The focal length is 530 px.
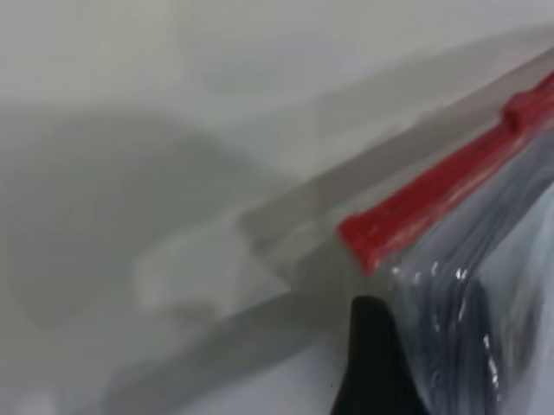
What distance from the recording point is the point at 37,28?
0.111 m

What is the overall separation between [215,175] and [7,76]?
0.048m

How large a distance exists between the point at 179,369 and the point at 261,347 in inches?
0.84

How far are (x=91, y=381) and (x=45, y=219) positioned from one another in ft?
0.120

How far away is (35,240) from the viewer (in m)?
0.111

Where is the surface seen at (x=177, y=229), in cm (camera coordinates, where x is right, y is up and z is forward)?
(-2.4, -0.4, 12.3)

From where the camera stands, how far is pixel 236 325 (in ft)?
0.432

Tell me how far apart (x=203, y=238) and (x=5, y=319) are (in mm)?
44

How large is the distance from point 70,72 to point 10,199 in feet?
0.098

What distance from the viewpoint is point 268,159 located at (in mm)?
134

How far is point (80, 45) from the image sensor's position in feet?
0.378

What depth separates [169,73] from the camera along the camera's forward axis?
0.124m

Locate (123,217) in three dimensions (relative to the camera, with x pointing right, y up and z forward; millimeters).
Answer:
(-35, -1, 118)

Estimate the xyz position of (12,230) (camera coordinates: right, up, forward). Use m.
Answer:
(-0.054, -0.003, 0.108)

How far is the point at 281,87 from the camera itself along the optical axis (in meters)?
0.135

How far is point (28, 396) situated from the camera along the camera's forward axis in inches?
4.32

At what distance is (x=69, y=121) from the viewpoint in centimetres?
11.4
